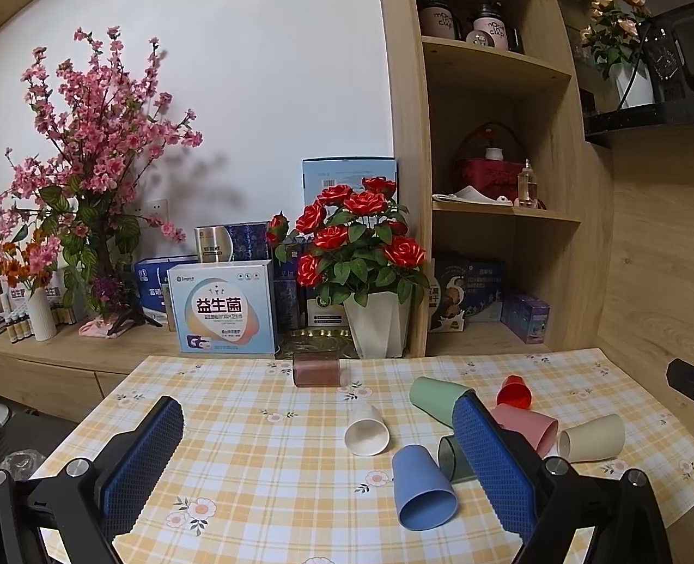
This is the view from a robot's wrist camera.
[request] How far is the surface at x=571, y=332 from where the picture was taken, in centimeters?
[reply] 73.9
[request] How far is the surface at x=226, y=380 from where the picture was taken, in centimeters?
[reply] 64.8
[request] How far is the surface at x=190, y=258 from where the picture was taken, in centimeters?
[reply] 99.7
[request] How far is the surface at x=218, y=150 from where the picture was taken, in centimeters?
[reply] 97.7
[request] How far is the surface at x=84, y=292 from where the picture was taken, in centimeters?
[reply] 92.6
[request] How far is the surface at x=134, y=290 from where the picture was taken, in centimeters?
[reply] 98.3
